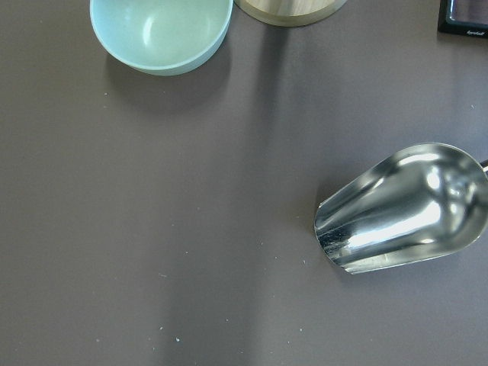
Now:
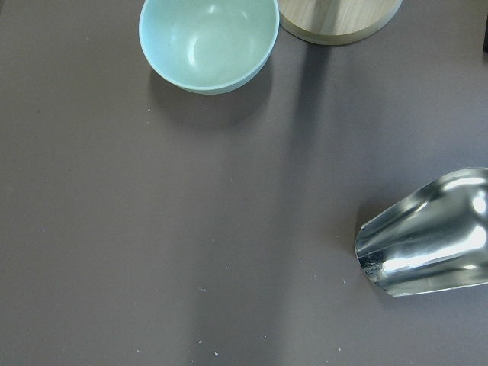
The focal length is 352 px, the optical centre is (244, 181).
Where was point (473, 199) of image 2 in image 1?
[427, 175]
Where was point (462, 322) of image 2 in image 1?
[420, 297]
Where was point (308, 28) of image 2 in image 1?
[265, 9]
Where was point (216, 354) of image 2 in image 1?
[177, 340]
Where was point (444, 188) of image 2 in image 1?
[400, 164]
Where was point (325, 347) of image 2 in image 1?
[286, 327]
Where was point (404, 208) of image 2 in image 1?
[362, 184]
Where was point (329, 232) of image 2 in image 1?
[289, 213]
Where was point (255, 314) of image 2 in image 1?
[217, 297]
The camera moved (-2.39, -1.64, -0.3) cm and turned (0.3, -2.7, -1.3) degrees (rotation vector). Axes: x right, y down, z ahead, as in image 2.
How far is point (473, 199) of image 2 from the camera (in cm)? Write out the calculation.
Same point in image 1: (427, 175)
Lens distortion: small
With the camera's turn undone = (427, 175) rotated by (-0.3, 2.7, 1.3) degrees = (449, 181)
Parallax in x = 449 − 473 = -24 px
Pixels from centre = 449 − 244 = 205 px
Depth = (focal length × move right − pixels from centre × move ahead) ÷ parallax = (352 × (-2.39) − 205 × (-0.3)) ÷ (-24) = (-841.28 − (-61.5)) ÷ (-24) = -779.78 ÷ (-24) = 32.5 cm
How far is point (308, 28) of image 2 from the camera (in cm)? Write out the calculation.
Same point in image 1: (265, 9)
Lens distortion: small
With the camera's turn undone = (265, 9) rotated by (-0.3, 2.7, 1.3) degrees = (286, 11)
Parallax in x = 286 − 308 = -22 px
Pixels from centre = 286 − 244 = 42 px
Depth = (focal length × move right − pixels from centre × move ahead) ÷ parallax = (352 × (-2.39) − 42 × (-0.3)) ÷ (-22) = (-841.28 − (-12.6)) ÷ (-22) = -828.68 ÷ (-22) = 37.7 cm
